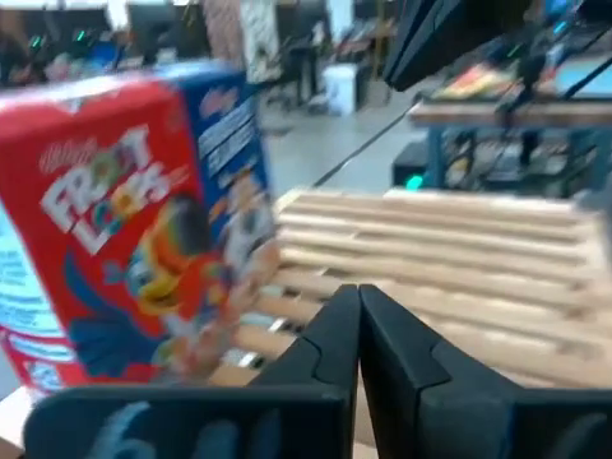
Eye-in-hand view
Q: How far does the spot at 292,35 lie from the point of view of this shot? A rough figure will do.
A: 221 inches
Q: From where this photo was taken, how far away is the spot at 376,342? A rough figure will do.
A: 3 inches
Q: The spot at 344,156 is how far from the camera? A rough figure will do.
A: 152 inches
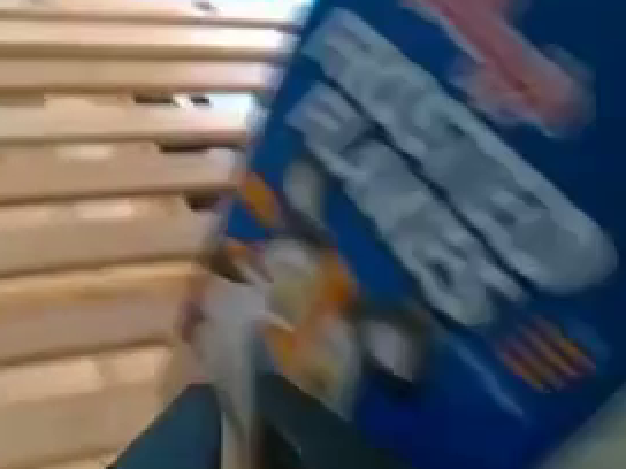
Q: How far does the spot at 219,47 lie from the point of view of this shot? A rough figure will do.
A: 12 inches
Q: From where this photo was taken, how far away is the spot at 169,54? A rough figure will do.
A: 11 inches
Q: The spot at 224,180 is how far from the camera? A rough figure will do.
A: 9 inches
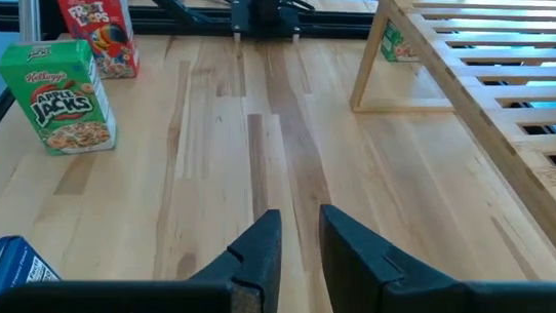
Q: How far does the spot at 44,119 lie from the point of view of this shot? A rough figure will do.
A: 14 inches
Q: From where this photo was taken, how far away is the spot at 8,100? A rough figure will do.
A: 18 inches
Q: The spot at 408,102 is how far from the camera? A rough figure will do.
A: 20 inches
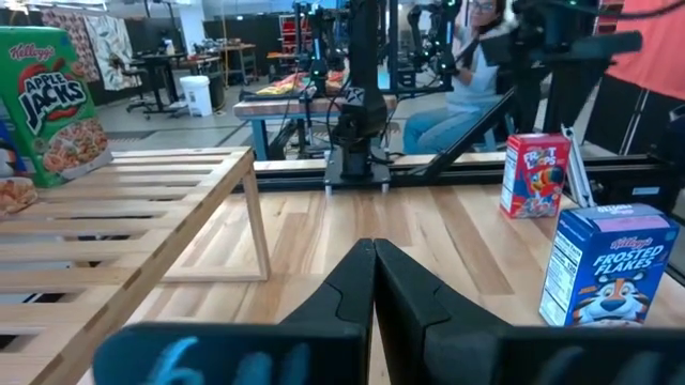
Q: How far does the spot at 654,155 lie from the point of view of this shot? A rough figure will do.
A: 26 inches
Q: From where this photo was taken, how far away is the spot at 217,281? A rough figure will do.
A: 17 inches
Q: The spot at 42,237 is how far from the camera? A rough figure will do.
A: 9 inches
